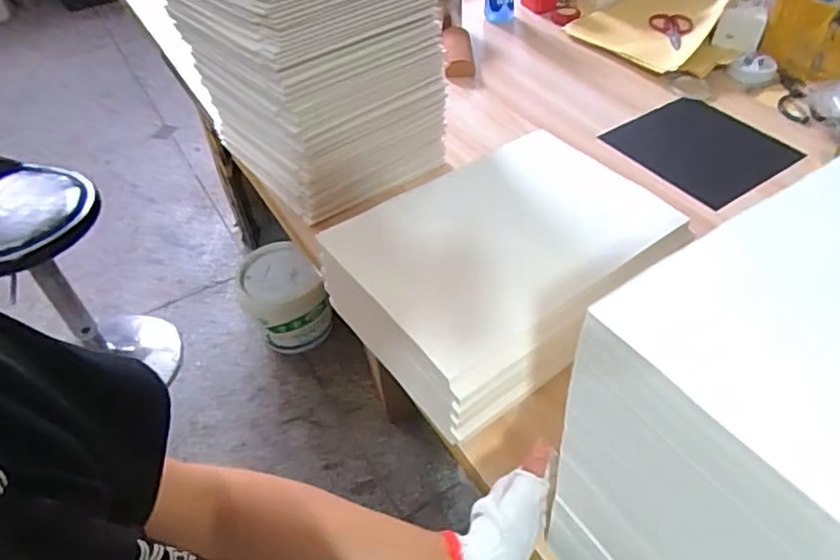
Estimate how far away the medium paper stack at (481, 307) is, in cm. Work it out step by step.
Edges: (417, 407), (660, 198)
Real size ≈ 39.5 cm
Size in pixels = √((660 - 417)² + (407 - 198)²) = 321 px
Focal length ≈ 590 px
Distance from the camera = focal length · real size / size in pixels = 590 · 39.5 / 321 = 72.6 cm
